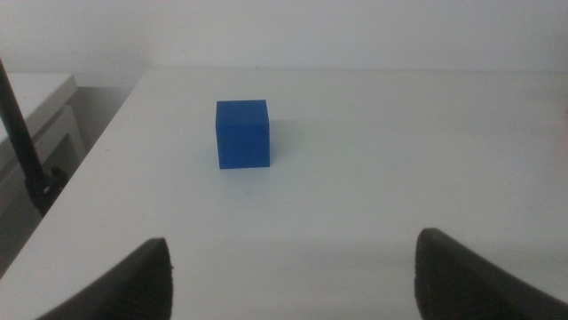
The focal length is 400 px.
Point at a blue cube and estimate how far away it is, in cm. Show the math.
Location: (241, 133)
Edges: (241, 101), (244, 167)
Span in pixels = √((244 - 241)² + (167 - 101)²) = 66 px
Real span ≈ 6.7 cm
Depth = focal length · real span / span in pixels = 400 · 6.7 / 66 = 40.6 cm
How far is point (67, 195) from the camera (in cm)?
36.7
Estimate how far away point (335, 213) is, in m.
0.349
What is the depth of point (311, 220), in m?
0.342
